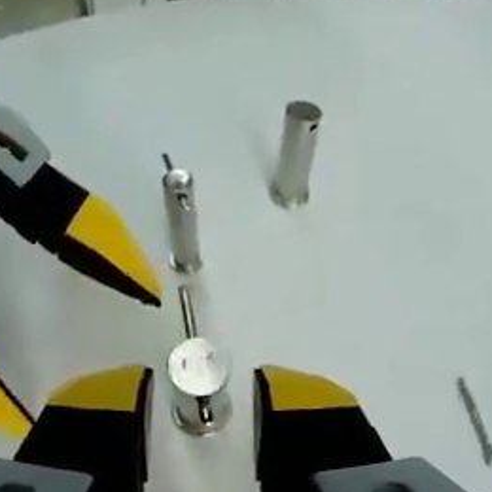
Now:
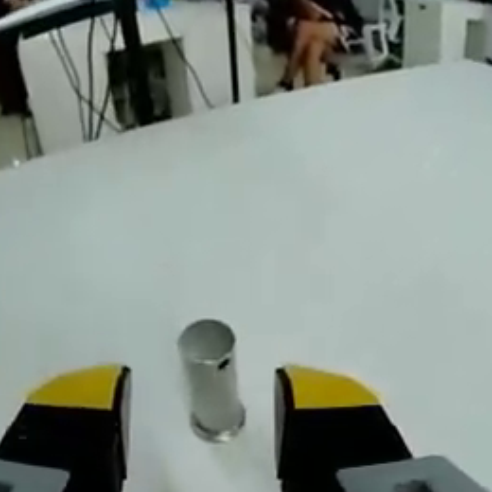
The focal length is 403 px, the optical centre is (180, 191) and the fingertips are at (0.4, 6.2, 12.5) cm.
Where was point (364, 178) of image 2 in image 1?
[401, 65]
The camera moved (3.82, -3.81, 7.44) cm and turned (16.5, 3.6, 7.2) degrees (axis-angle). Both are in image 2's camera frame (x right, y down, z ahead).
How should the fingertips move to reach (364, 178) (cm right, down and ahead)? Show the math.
Match in image 1: (401, 65)
Lens distortion: too large to triangulate
Depth ≈ 32.9 cm
Right of the camera ≈ 16.2 cm
Down from the camera ≈ -1.2 cm
From the fingertips = (right, down, depth) − fingertips = (16.2, -1.2, 32.9) − (0.4, 6.2, 12.5) = (15.8, -7.4, 20.4) cm
Between the fingers? no
